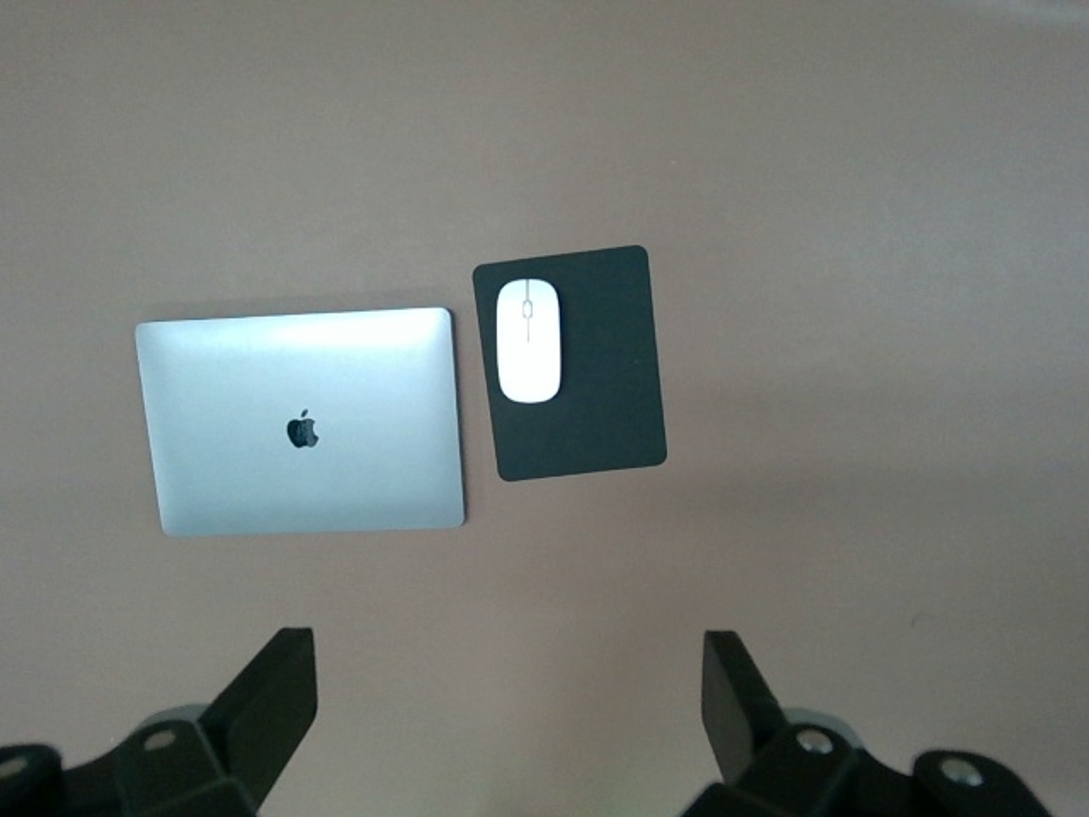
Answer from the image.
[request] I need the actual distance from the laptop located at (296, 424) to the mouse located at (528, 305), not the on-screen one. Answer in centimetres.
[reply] About 25 cm.
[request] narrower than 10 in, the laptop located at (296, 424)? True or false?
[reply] True.
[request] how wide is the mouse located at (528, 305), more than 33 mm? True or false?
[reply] True.
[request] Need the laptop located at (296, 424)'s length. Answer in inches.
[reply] I'd put the laptop located at (296, 424) at 12 in.
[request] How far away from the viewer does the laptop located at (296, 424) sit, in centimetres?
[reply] Looks like 64 cm.
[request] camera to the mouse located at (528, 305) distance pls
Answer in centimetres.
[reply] Somewhere near 61 cm.
